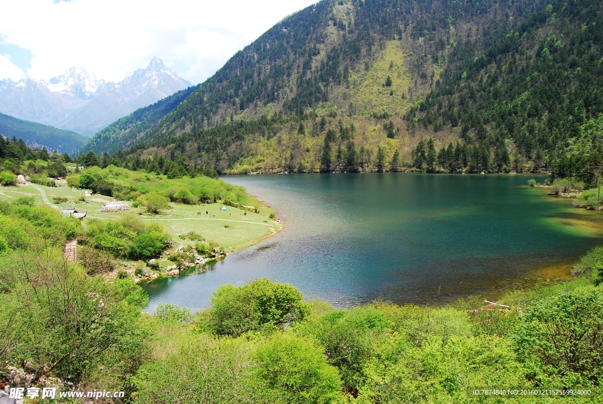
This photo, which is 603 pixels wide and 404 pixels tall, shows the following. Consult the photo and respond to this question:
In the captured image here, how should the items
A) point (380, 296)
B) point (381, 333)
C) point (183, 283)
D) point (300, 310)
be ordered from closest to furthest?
point (381, 333) → point (300, 310) → point (380, 296) → point (183, 283)

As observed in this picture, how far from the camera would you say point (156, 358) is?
72.5ft

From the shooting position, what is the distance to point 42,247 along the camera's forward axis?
43.9 m

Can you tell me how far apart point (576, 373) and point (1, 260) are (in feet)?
141

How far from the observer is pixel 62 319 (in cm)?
2194

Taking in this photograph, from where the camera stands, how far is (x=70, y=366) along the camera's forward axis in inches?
798

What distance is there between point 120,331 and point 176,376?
23.4ft

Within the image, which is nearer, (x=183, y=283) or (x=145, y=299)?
(x=145, y=299)

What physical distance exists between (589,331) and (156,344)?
82.6 feet

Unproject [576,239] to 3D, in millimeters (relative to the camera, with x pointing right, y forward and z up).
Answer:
(47229, 65812, -6466)

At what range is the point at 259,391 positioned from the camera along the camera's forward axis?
18297mm

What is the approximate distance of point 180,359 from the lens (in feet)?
64.2

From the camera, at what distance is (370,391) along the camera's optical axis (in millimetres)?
17781

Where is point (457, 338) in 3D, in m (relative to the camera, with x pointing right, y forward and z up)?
(9.23, 22.64, -8.06)

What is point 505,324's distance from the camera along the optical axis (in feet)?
90.7

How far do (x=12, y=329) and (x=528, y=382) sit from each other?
1029 inches

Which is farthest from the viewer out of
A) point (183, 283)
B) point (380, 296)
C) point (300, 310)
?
point (183, 283)

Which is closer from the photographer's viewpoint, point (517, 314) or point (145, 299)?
point (517, 314)

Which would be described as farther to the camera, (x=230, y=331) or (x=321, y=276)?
(x=321, y=276)

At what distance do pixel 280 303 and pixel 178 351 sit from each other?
42.2ft

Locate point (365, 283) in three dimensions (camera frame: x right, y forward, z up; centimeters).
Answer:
(826, 4912, -1048)

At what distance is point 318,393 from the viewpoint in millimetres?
20188

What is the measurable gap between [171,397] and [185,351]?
4.37 meters
